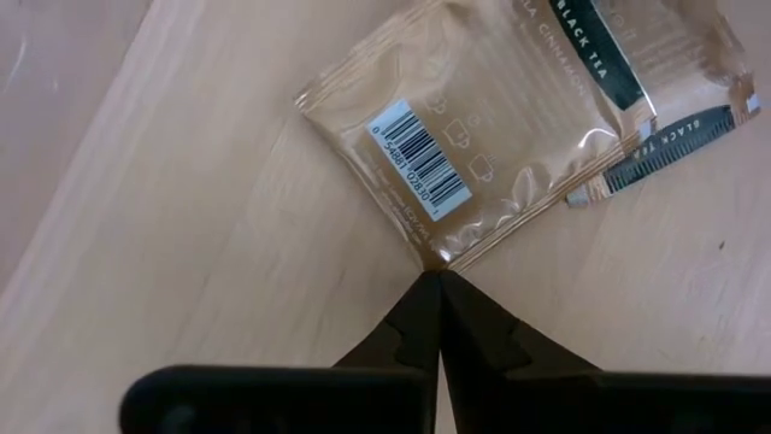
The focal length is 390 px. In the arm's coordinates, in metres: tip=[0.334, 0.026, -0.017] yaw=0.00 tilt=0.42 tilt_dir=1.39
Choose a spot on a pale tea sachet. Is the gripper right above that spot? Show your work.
Pale tea sachet: pixel (483, 133)
Going straight down, the gripper lands at: (425, 289)
Offset right in the image ≈ 0.013 m
Offset up in the image ≈ 0.040 m
Image right, in the arm's axes = (cos(yaw), sin(yaw)) = (cos(0.00), sin(0.00)) = (1.000, 0.000)
Image up, in the arm's axes = (-sin(yaw), cos(yaw)) = (0.000, 1.000)
Move = offset right × image right + offset up × image up = 0.013 × (1.000, 0.000) + 0.040 × (0.000, 1.000) = (0.013, 0.040) m
Target = tip + move = (0.334, 0.026) + (0.013, 0.040) = (0.347, 0.066) m
Distance to move = √(0.013² + 0.040²) = 0.042 m
Lined up (within 0.02 m)? 0.042 ≥ 0.02, so no
